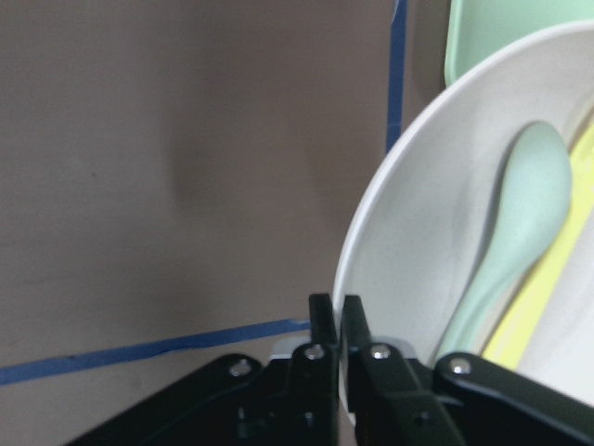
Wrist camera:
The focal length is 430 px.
Q: What's the range from the camera to pixel (49, 208)? Roughly is fine.
A: Approximately 214 mm
Q: How far is pixel (122, 405) from where the picture was taken? Roughly is fine.
A: Approximately 252 mm
Q: What's the distance to pixel (204, 16) from the camera position? Roughly is fine.
A: Approximately 215 mm
Q: In this picture, how far from the camera is pixel (84, 92)? Roughly is fine.
A: Approximately 206 mm
Q: Which has the lower depth value, pixel (489, 334) or pixel (110, 321)?
A: Pixel (489, 334)
Q: What's the camera depth reading for pixel (363, 187)? Roughly is fine.
A: Approximately 266 mm
Q: Pixel (49, 208) is how far from pixel (204, 16)? Roughly is fine.
A: Approximately 122 mm
